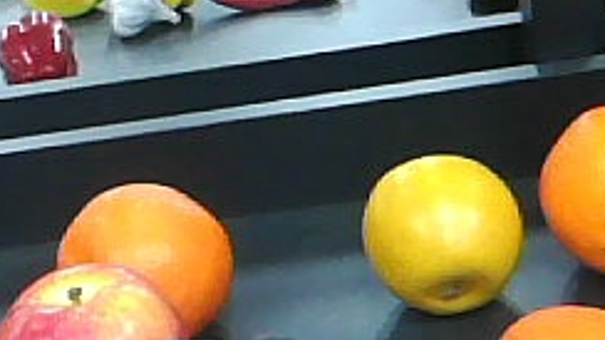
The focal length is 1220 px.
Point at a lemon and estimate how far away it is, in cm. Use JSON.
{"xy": [440, 224], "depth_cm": 63.4}
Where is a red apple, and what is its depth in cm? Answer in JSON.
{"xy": [78, 338], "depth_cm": 55.0}
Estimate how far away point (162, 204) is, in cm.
67.0
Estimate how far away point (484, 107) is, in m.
0.79
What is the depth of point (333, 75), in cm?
90.5
